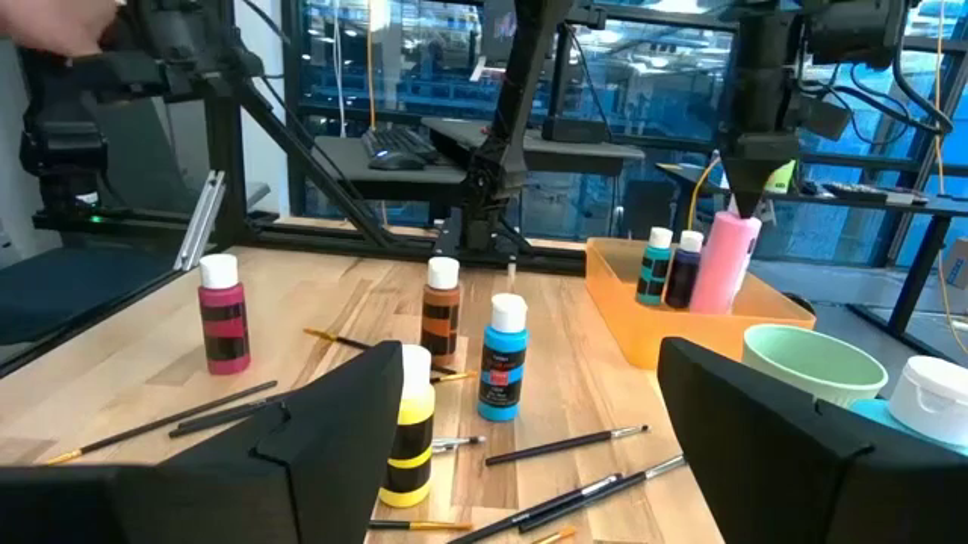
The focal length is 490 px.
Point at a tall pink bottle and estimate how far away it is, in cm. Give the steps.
Pixel: (734, 233)
Edges: (702, 257), (743, 271)
Apparent span = √((743 − 702)² + (271 − 257)²) = 43 px
Actual span ≈ 4.9 cm
Distance from the camera = focal length × actual span ÷ apparent span = 490 × 4.9 ÷ 43 = 55.8 cm
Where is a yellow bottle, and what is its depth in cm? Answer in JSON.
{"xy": [404, 488], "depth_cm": 29.7}
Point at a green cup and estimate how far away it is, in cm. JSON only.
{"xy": [794, 354], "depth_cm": 35.1}
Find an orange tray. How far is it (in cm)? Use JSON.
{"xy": [640, 324], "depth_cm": 47.2}
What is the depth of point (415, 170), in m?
1.12
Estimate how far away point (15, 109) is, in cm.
65.8
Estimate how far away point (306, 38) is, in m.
3.12
